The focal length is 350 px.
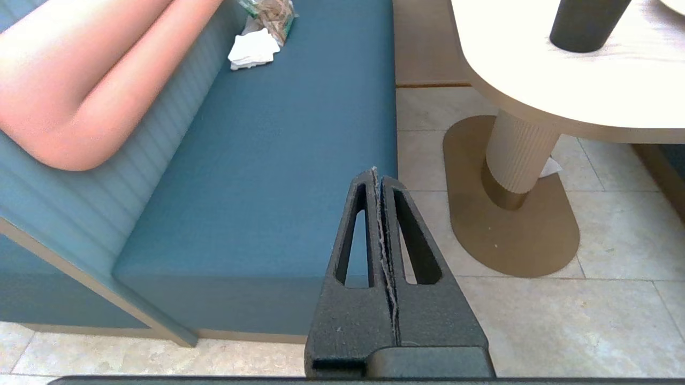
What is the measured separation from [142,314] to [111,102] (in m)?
0.48

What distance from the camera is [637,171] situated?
118.5 centimetres

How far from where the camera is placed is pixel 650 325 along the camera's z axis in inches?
34.42

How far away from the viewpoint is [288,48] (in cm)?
111.6

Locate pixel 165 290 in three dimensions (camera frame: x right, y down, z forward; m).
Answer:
(-0.371, 0.195, 0.725)

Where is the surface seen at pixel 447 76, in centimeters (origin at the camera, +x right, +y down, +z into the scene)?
(47.8, -55.6, 159.1)

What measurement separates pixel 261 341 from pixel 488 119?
1181 millimetres

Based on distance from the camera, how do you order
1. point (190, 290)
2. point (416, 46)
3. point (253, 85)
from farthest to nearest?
point (416, 46)
point (253, 85)
point (190, 290)

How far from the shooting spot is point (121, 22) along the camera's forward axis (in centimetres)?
65.7

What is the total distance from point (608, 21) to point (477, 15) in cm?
17.3

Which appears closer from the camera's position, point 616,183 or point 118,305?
point 118,305

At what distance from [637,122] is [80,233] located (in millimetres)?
850

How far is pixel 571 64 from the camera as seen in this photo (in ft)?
1.38

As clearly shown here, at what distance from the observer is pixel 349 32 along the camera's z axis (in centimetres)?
113.6

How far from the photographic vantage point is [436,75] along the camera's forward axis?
1.59m

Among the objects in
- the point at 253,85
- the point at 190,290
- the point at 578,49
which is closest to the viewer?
the point at 578,49

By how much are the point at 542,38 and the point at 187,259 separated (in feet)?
2.27

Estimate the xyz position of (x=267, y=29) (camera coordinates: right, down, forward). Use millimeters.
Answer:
(-248, -554, 1145)

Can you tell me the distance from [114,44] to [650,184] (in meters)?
1.55

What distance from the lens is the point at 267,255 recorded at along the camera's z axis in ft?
2.13

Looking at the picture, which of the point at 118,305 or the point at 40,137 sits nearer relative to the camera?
the point at 40,137

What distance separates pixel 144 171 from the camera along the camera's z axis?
0.78 m

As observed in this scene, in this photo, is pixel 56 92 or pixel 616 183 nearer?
pixel 56 92
